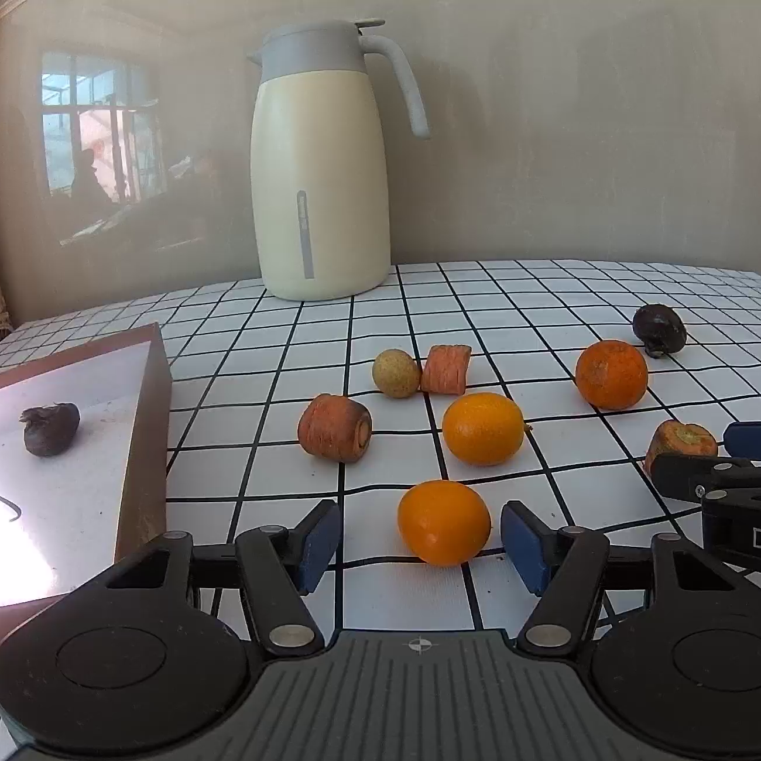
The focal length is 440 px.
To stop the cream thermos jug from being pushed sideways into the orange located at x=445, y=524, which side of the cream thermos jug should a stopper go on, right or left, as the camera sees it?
Right.

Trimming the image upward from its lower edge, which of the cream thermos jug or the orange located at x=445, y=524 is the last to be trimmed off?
The cream thermos jug.

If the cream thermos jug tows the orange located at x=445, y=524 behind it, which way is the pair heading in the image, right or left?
Left.

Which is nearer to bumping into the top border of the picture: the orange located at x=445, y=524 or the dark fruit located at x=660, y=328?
The dark fruit.

